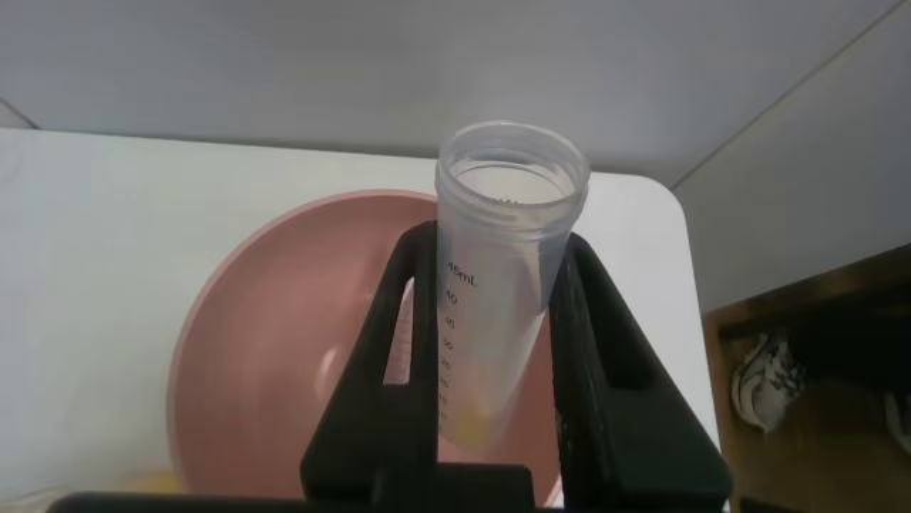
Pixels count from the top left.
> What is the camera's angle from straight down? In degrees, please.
20 degrees
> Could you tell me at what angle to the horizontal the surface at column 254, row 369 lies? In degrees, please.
61 degrees
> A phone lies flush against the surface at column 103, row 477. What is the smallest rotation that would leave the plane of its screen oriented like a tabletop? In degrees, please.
0 degrees
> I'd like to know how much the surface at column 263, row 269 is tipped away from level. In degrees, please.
62 degrees
